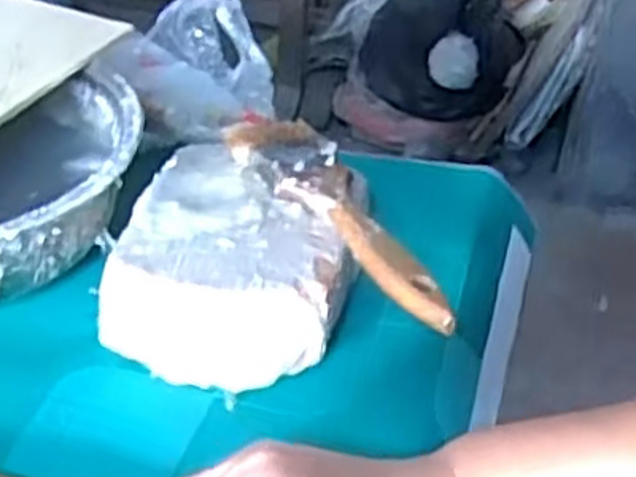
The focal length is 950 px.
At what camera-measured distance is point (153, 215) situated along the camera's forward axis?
0.495 metres

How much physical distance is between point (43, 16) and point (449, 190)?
0.965 feet

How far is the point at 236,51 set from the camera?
0.717m

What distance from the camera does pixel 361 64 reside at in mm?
1971

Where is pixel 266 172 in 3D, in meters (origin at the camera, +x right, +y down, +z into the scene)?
(-0.028, -0.035, 0.511)

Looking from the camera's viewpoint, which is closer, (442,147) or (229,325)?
(229,325)

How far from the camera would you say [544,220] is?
1.625 m

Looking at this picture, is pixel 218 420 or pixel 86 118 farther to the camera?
pixel 86 118

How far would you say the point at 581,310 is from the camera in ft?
4.946

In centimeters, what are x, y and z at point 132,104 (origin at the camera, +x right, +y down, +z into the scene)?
(-10.9, -7.9, 55.3)

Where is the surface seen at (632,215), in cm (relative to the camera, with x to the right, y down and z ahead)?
(52.0, -3.8, 162.7)

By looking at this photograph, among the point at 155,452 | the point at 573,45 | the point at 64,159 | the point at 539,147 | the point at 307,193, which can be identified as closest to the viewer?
the point at 155,452

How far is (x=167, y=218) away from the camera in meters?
0.493

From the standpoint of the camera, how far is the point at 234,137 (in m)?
0.529

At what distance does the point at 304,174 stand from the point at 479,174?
174 mm

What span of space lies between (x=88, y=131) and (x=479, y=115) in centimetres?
132.6

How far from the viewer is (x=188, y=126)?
65.4 centimetres

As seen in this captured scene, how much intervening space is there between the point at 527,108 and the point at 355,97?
0.374m

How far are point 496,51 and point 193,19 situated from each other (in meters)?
1.229

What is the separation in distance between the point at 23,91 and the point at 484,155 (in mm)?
1368

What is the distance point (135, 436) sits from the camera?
45.6 cm

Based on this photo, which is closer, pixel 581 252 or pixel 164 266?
pixel 164 266

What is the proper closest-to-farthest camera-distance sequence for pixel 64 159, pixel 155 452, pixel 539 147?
pixel 155 452 < pixel 64 159 < pixel 539 147
